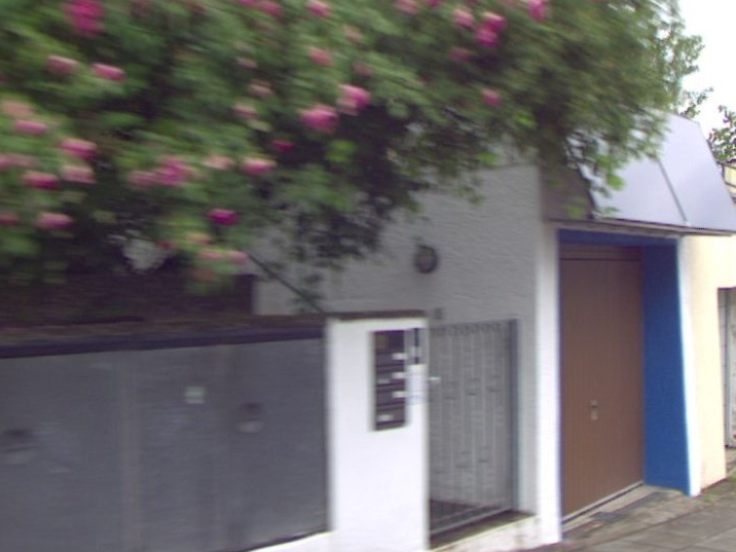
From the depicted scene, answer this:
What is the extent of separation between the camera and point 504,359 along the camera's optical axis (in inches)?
295

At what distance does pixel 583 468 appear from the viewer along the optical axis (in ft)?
27.9

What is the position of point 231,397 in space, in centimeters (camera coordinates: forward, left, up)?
(525, 70, -61)

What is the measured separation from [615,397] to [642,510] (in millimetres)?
1033

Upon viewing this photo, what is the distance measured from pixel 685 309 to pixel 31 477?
6888 mm

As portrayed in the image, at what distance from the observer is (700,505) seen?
9.06 m

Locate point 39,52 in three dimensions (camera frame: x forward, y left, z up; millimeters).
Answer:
(3764, 1198, 779)

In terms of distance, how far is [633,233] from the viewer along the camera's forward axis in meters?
8.70

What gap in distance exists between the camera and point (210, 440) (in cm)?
517

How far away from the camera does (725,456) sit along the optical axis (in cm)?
1224

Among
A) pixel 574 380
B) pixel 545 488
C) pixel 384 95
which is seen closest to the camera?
pixel 384 95

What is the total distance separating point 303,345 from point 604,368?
13.6 ft

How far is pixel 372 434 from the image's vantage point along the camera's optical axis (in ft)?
19.7

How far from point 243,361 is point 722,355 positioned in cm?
705

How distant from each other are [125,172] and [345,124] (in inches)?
54.1

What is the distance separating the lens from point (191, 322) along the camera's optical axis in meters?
5.07

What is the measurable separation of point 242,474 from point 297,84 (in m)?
2.09

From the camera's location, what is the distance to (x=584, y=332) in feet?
28.3

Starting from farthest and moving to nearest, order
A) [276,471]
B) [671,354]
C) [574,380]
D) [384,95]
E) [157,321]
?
[671,354], [574,380], [276,471], [157,321], [384,95]

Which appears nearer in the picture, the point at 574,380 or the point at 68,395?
the point at 68,395

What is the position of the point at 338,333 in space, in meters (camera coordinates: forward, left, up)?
(5.82, 0.17, -0.32)

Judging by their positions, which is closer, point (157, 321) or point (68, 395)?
point (68, 395)

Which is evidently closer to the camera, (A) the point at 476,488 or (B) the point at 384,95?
(B) the point at 384,95
